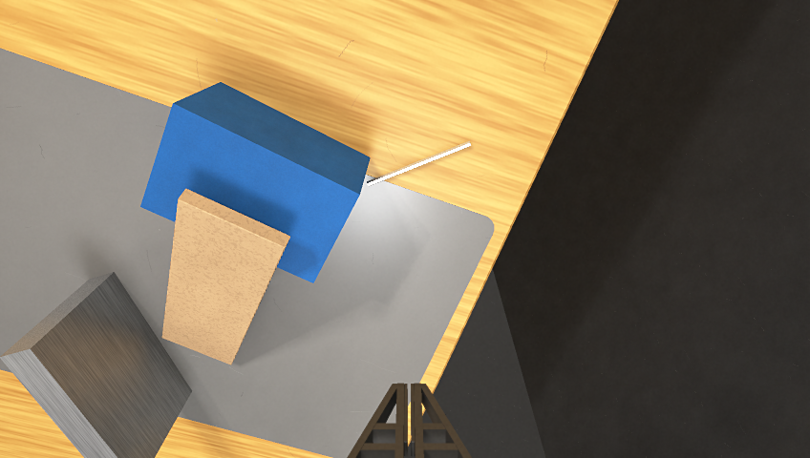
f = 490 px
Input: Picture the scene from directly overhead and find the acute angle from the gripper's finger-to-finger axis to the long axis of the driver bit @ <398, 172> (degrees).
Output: 22°.
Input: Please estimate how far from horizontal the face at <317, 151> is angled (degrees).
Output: 90°.
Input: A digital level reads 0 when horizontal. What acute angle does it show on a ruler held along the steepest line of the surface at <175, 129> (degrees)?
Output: 0°.
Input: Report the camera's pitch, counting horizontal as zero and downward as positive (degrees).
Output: 64°.
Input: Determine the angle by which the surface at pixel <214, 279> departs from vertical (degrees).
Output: 64°.
